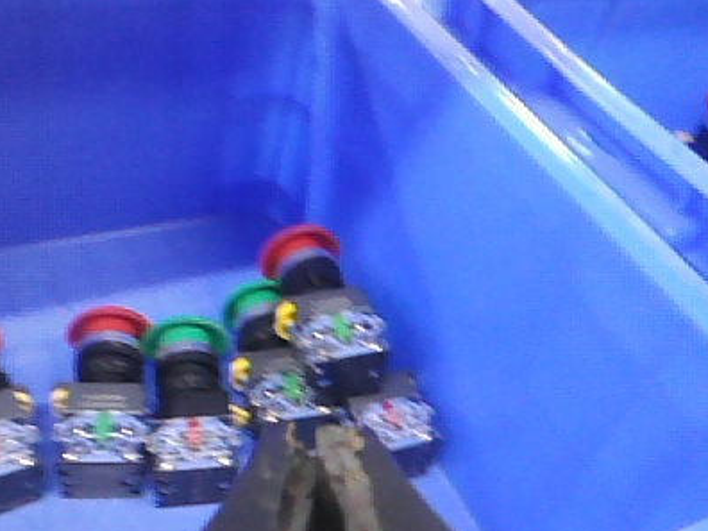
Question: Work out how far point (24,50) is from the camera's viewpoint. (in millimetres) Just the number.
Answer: 369

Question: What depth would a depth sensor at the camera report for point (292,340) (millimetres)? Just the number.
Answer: 379

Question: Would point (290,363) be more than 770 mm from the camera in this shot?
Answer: No.

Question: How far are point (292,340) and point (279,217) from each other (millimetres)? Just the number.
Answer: 136

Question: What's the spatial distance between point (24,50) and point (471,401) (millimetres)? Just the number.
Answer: 240

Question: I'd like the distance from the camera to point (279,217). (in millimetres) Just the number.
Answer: 500

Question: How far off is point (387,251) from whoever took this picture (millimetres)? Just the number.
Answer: 408

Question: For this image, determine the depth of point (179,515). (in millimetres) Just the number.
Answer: 355

